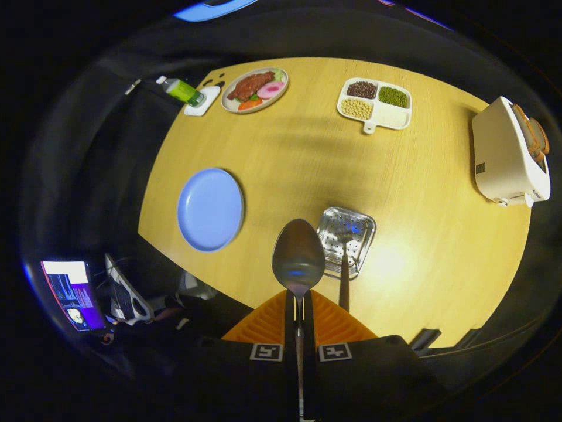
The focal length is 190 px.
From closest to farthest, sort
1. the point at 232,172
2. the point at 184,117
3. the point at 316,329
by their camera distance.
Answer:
the point at 316,329 → the point at 232,172 → the point at 184,117

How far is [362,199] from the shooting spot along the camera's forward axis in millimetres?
314

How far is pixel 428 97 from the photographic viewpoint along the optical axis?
26.5 cm

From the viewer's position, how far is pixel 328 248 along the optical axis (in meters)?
0.301

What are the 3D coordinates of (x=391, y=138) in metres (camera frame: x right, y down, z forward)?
(0.207, -0.164, 0.300)

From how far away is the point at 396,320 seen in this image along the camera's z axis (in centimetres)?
25.3

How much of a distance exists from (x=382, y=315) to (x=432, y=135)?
0.416 metres

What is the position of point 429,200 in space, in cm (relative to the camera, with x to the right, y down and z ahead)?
(25.7, -2.5, 26.2)

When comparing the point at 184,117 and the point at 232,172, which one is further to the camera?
the point at 184,117

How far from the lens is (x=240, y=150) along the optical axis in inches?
16.98

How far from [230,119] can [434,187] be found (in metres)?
0.516

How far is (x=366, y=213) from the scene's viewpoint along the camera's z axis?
30.7cm

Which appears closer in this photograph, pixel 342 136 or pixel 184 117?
pixel 342 136

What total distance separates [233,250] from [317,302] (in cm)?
32.8

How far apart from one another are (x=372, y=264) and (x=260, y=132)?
1.313 feet

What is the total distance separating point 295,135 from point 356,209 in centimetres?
21.9

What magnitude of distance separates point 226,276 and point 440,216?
0.466 m

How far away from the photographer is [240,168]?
1.393ft

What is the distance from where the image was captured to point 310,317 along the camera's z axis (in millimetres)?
90

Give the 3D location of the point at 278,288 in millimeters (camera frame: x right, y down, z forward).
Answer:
(-8, 178, 357)

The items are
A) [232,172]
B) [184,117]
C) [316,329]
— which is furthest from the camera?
[184,117]

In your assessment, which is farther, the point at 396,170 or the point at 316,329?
the point at 396,170

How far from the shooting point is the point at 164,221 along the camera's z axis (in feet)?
1.697
